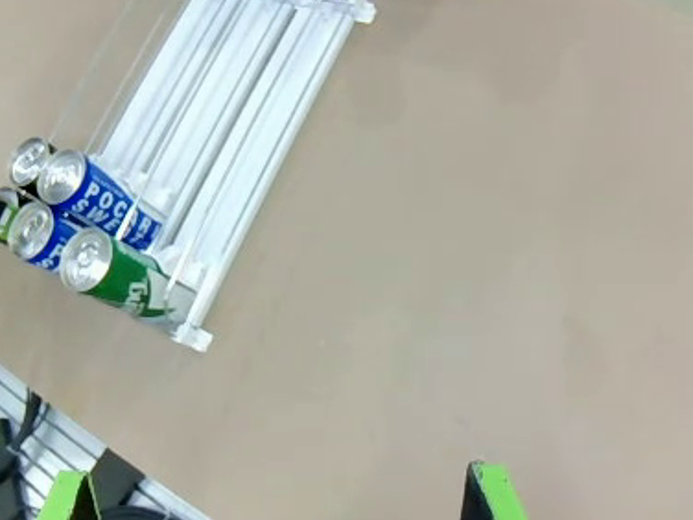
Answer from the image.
The camera is separated from the table at [535, 220] by 540 mm.
The camera is separated from the point at [24, 303] by 685 mm.
The camera is separated from the point at [4, 34] by 856 mm.
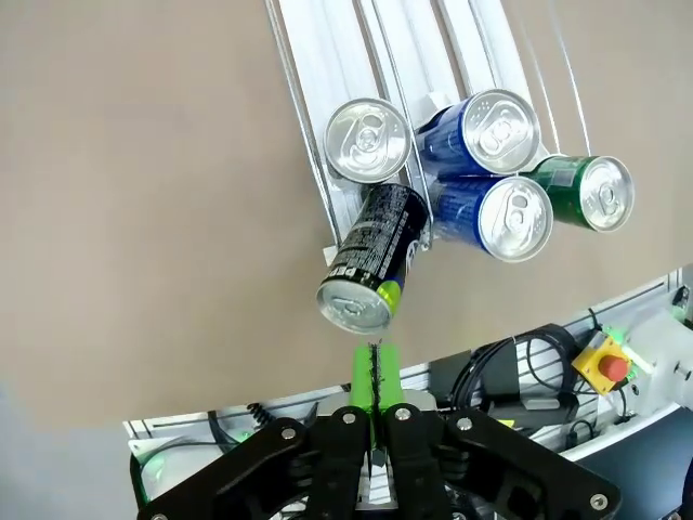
The camera is separated from the point at [272, 68] by 320 mm.
The camera is separated from the point at [329, 50] by 314 mm.
The camera is separated from the Pepsi can at [370, 255] by 250 mm.
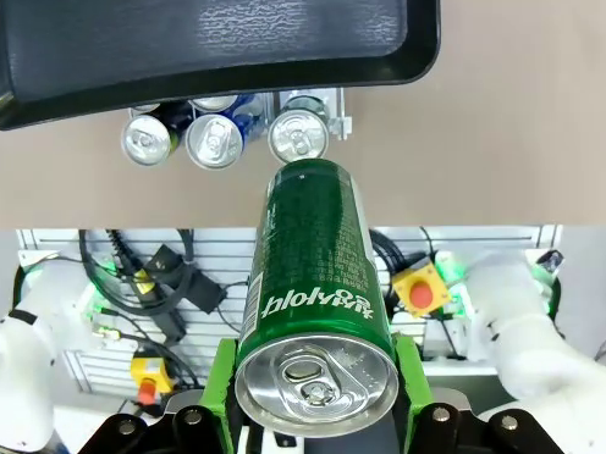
The camera is separated from the tray at [181, 3] by 307 mm.
The camera is separated from the point at [282, 420] by 121 mm.
The camera is separated from the point at [75, 331] by 733 mm.
